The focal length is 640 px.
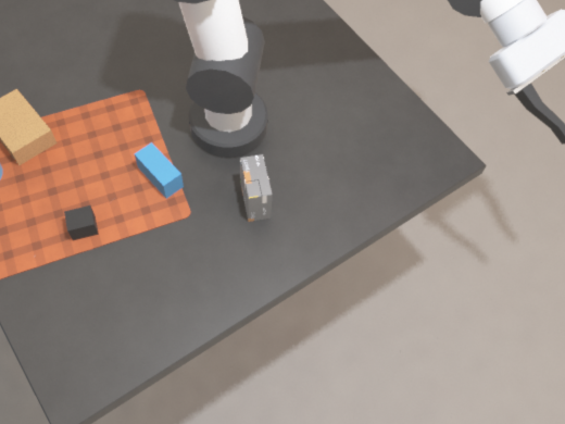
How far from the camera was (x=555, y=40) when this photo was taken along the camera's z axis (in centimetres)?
88.3

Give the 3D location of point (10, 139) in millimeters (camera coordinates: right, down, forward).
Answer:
(-409, -109, 950)

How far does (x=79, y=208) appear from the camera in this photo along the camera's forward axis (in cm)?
90.5

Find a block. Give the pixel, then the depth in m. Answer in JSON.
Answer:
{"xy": [159, 170], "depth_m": 0.934}

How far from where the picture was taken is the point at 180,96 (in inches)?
41.42

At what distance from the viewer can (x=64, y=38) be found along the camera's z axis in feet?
3.609

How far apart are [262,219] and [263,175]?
0.077 metres

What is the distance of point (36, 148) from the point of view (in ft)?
3.178

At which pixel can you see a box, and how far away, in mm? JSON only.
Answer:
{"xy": [255, 187], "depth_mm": 892}

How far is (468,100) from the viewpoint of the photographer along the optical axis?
6.563 feet

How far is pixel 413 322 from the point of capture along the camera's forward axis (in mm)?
1644

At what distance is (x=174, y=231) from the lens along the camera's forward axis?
3.062 feet

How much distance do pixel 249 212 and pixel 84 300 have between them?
260mm

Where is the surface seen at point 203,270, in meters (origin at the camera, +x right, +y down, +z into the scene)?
(-0.112, 0.083, 0.906)

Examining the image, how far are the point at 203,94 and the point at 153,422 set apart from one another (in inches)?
36.17

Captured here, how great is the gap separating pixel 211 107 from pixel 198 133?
83 mm
